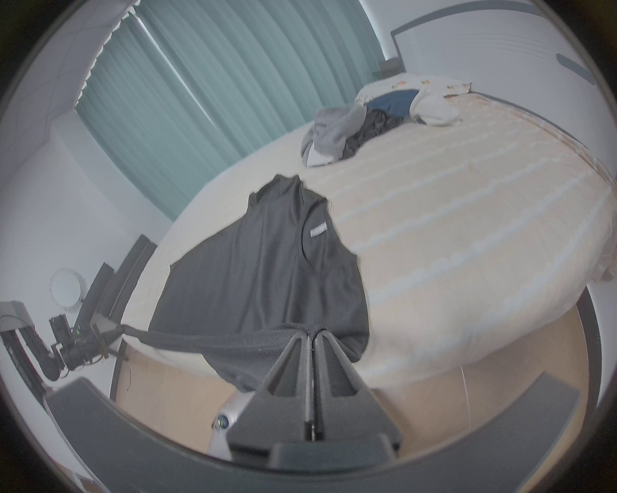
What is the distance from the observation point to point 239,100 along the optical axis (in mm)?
1141

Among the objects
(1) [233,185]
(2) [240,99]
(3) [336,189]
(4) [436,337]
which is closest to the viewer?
(4) [436,337]

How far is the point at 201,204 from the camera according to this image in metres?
0.942

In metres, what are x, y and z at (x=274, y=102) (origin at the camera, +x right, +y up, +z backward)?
(-0.301, 1.288, -1.187)

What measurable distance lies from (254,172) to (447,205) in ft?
2.609

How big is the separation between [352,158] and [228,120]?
1.569 metres

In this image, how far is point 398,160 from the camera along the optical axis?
1.048ft

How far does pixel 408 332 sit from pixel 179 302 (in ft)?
1.554

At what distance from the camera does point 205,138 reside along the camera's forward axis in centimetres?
137.5

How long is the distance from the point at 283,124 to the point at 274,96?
281 millimetres

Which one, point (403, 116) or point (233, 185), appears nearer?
point (403, 116)

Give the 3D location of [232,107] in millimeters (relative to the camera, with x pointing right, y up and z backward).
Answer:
(-699, 1293, -1178)

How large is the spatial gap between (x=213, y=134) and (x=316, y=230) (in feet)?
5.992

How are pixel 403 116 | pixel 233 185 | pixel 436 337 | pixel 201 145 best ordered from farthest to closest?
pixel 201 145 → pixel 233 185 → pixel 403 116 → pixel 436 337

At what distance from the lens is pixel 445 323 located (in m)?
0.128

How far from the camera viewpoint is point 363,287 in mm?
193

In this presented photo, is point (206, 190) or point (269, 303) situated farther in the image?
point (206, 190)

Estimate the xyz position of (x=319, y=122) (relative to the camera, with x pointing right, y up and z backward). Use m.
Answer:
(0.035, 0.364, -0.421)

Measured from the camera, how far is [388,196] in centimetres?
26.6

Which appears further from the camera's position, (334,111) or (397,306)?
(334,111)

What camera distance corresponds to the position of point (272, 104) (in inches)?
47.22

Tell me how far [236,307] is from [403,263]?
0.263 meters

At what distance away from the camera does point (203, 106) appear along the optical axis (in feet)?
3.710
